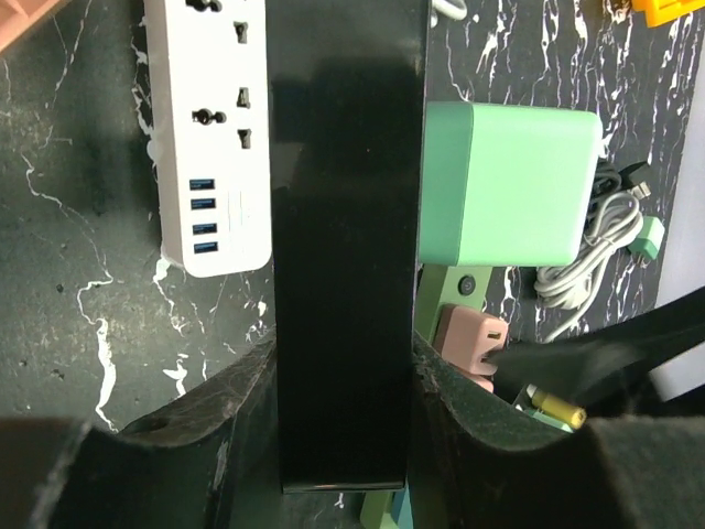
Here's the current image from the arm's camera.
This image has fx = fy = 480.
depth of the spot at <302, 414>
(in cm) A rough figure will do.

11

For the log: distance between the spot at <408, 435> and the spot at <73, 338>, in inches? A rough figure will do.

8

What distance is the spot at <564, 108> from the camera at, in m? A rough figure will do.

0.47

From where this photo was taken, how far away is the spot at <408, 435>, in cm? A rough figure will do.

11

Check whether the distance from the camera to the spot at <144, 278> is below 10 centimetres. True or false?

false

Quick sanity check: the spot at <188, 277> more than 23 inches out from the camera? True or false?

false

